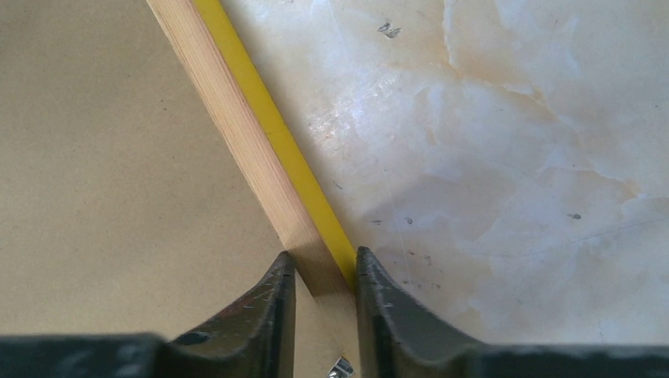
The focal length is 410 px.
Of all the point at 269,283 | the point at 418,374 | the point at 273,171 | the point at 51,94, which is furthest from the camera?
the point at 51,94

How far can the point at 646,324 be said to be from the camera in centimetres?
13.2

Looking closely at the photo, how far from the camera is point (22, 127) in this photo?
7.01 inches

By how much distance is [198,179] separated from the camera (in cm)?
16.1

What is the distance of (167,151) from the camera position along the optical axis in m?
0.162

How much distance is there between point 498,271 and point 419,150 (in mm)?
51

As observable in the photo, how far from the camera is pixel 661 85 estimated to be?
0.117m

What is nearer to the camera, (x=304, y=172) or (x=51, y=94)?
(x=304, y=172)

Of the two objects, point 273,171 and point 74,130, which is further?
point 74,130

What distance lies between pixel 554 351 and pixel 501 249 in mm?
115

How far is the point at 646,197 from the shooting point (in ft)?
0.407

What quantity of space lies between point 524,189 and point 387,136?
0.161 ft

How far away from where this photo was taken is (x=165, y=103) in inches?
6.18

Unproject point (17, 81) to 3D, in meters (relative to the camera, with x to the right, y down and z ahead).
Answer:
(-0.134, -0.046, 0.173)

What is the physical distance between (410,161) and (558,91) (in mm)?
51

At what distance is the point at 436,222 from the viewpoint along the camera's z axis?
0.474 feet

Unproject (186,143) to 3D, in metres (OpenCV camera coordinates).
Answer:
(-0.057, -0.018, 0.159)

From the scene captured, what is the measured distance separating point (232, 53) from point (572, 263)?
13.6 centimetres

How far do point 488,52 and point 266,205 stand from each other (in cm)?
8.7

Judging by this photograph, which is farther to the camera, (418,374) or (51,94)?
(51,94)

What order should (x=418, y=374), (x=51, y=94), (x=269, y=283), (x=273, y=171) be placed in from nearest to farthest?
1. (x=418, y=374)
2. (x=269, y=283)
3. (x=273, y=171)
4. (x=51, y=94)

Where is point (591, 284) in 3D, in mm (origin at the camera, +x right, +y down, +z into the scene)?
(87, 33, 134)

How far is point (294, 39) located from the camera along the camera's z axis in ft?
0.473
